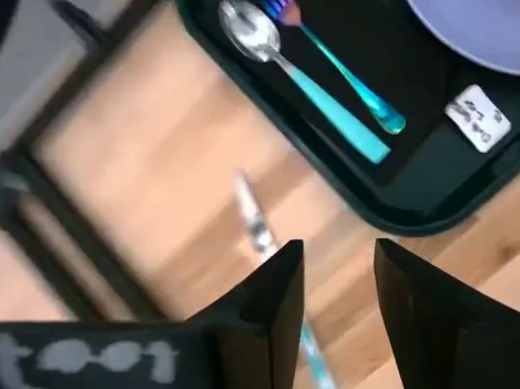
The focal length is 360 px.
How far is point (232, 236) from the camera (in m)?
0.364
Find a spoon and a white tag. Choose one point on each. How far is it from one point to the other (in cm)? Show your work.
Spoon: pixel (243, 26), depth: about 33.6 cm
White tag: pixel (477, 115), depth: about 31.4 cm
Difference in the image plane: about 22.8 cm
Depth difference = 33.6 - 31.4 = 2.2 cm
Distance = sqrt(difference in the image plane^2 + depth difference^2) = sqrt(22.8^2 + 2.2^2) = 22.9 cm
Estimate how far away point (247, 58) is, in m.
0.339
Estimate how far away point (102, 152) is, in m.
0.386
